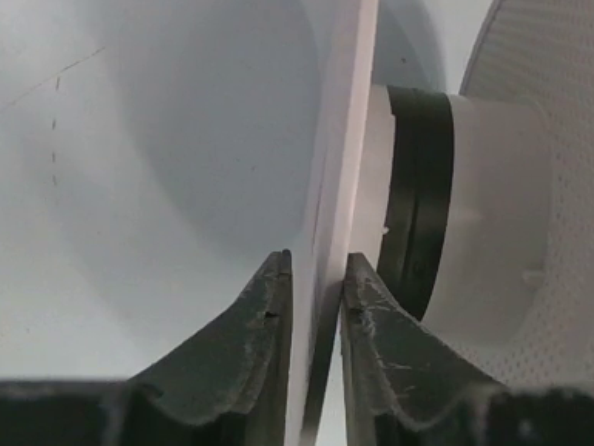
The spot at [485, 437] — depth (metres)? Around 0.035 m.
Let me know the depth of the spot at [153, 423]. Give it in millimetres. Maybe 42 mm.
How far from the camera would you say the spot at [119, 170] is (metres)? 0.319 m, roughly.
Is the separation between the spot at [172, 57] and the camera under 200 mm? Nope
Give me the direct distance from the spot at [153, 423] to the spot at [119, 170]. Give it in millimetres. Roughly 290 mm.
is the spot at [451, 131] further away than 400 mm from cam Nope
